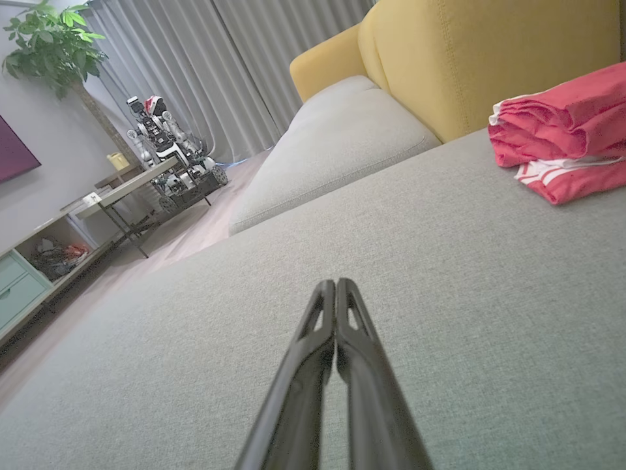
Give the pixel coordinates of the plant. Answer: (57, 46)
